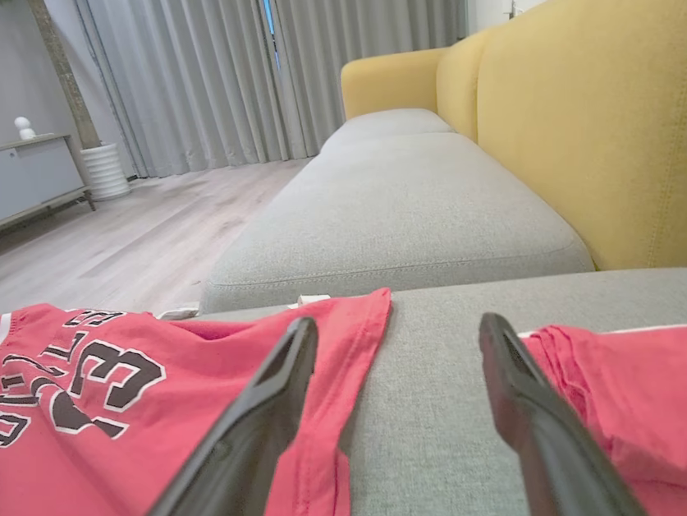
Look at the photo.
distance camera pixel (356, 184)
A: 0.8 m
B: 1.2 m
A

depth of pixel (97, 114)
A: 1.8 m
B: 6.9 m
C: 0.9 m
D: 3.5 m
D

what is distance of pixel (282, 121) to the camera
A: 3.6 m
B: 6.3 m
A

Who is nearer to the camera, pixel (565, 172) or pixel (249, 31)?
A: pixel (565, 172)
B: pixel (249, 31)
A

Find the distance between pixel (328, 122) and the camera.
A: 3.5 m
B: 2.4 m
A

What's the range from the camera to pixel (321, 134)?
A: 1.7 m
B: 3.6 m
B

